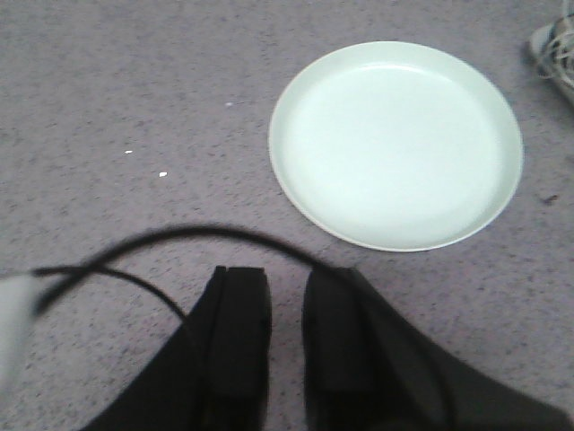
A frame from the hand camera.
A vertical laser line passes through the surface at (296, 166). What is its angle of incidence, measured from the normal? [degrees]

approximately 29 degrees

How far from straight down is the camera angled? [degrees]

approximately 24 degrees

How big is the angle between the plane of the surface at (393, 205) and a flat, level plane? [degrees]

approximately 2 degrees

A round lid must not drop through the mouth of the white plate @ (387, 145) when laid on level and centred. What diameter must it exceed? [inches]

approximately 7 inches

